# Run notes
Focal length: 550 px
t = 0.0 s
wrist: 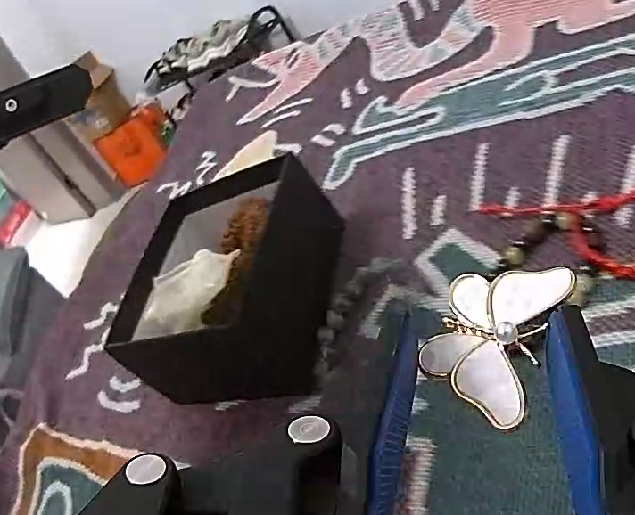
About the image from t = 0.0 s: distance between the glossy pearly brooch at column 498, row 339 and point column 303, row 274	16.9 centimeters.
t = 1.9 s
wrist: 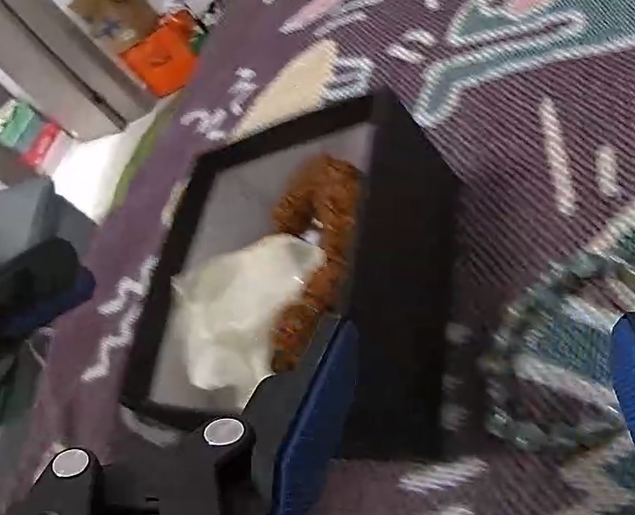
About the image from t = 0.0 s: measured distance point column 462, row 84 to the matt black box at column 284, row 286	20.4 centimeters.
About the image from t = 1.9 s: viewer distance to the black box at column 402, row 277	16.8 centimeters.
